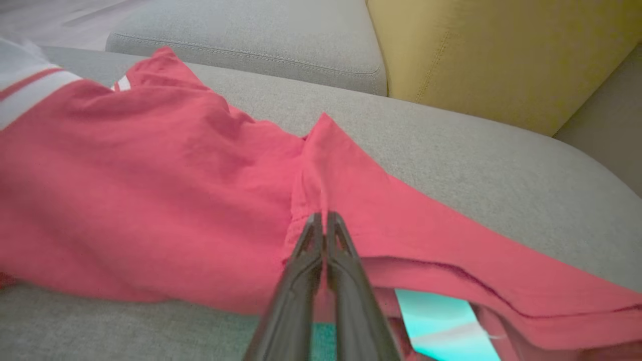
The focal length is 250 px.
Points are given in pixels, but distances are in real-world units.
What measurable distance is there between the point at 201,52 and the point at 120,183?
435 millimetres

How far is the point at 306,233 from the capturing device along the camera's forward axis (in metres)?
0.087

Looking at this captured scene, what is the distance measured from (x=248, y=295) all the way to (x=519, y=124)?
541 mm

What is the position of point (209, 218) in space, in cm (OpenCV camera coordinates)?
(-4.9, 0.8, 10.7)

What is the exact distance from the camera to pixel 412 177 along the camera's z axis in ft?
0.635

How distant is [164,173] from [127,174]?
16 mm

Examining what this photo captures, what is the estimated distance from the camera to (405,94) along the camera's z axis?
46.8cm

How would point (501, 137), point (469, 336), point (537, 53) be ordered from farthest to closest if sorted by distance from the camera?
point (537, 53) → point (501, 137) → point (469, 336)

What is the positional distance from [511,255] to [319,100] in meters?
0.218

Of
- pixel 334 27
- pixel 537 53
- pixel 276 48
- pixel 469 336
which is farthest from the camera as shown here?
pixel 334 27

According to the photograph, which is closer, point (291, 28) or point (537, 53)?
point (537, 53)

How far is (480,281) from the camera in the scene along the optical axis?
0.327ft

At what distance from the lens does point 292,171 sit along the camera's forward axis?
5.21 inches

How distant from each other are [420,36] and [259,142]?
41.5 cm

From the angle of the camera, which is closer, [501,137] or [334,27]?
[501,137]

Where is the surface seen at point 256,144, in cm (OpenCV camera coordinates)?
(-3.7, -3.2, 14.0)

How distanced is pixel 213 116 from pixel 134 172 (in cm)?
4.5

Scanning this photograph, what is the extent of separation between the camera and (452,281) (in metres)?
0.094

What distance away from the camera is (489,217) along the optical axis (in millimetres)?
180

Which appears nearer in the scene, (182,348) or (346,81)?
(182,348)

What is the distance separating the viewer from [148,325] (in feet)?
0.342

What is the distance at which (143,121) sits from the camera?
11.5cm

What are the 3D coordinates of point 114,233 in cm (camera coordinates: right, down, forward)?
(-8.1, 1.3, 9.5)
